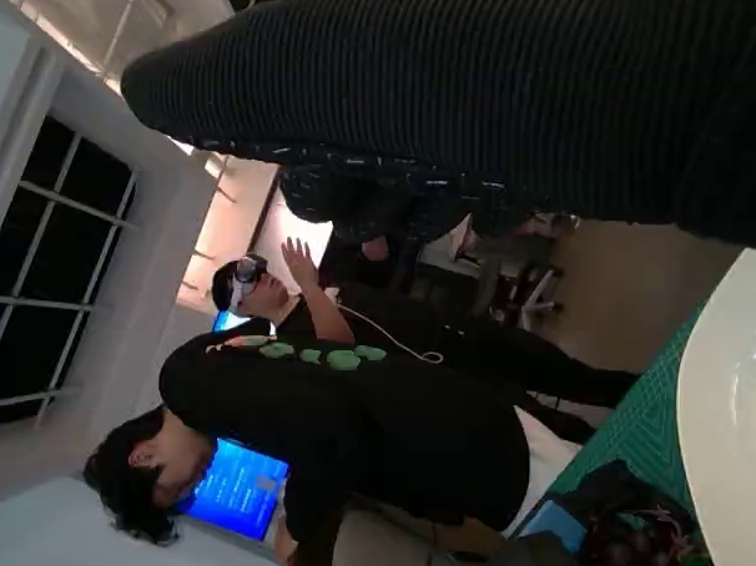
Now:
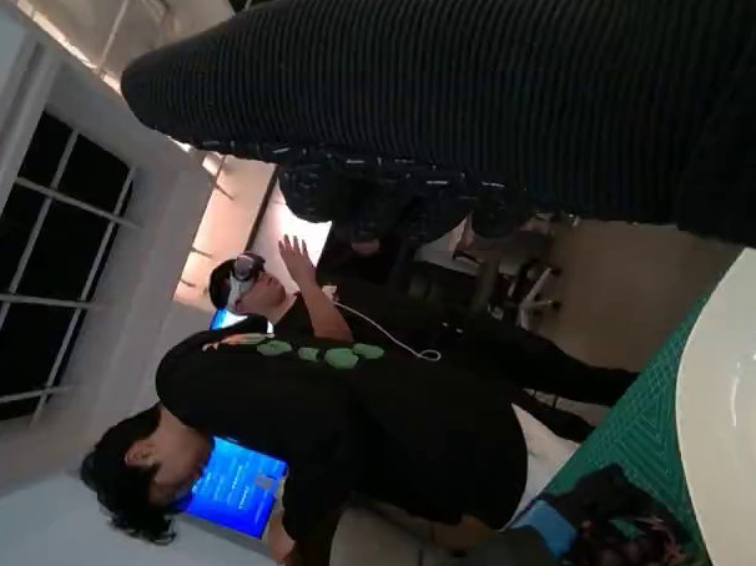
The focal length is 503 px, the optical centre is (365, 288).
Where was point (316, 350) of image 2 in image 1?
[318, 352]
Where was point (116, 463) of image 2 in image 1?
[120, 464]
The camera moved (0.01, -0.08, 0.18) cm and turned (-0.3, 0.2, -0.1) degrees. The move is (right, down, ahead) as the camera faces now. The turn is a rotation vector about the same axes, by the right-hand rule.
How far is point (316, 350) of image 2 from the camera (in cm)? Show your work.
Match in image 1: (318, 352)
Lens distortion: small
With the camera's turn undone = (318, 352) rotated by (0.3, -0.2, 0.1) degrees = (316, 349)
Shift in y = 349 - 350 = -1 px, too small to triangulate
Estimated depth ≈ 80.3 cm
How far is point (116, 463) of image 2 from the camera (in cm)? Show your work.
Match in image 1: (120, 464)
Lens distortion: small
With the camera's turn undone = (120, 464) rotated by (0.3, -0.2, 0.1) degrees = (118, 461)
Shift in x = 118 - 116 = 2 px, too small to triangulate
Estimated depth ≈ 79.6 cm
